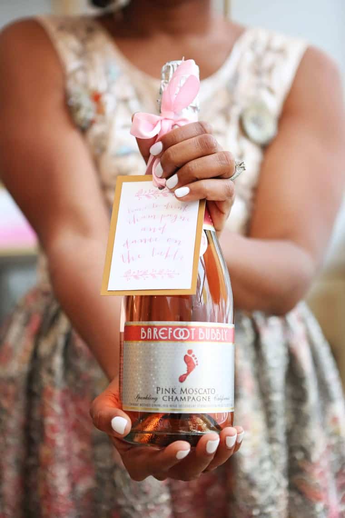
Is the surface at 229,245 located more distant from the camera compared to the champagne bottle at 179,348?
yep
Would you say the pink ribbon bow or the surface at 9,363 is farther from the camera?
the surface at 9,363
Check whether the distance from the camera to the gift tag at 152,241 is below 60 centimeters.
nope
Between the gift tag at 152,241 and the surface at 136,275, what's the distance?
3.1 centimeters
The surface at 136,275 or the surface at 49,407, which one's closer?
the surface at 136,275
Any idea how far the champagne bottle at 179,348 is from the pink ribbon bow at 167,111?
19.9 centimeters
